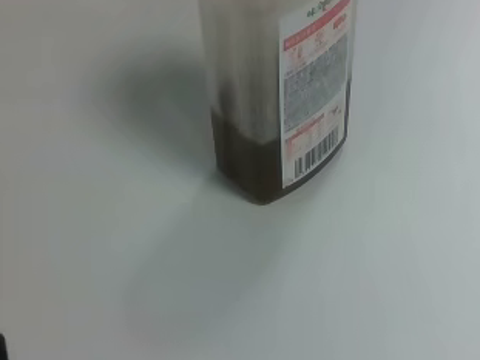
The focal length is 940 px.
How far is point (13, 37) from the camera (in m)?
0.48
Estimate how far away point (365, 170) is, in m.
0.44
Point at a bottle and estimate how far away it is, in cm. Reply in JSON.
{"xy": [275, 37], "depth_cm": 33.9}
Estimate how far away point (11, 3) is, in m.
0.50
